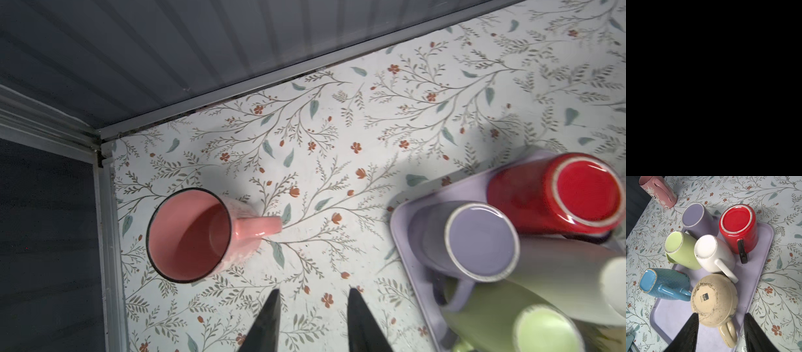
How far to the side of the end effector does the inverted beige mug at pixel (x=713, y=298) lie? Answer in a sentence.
For the fingers to line up with the inverted beige mug at pixel (x=713, y=298), the hand should shift 1.2cm left.
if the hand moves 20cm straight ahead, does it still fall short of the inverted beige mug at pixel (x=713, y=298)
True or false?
false
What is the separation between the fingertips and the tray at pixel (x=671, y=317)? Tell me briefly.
The tray at pixel (x=671, y=317) lies roughly 26.9cm from the fingertips.
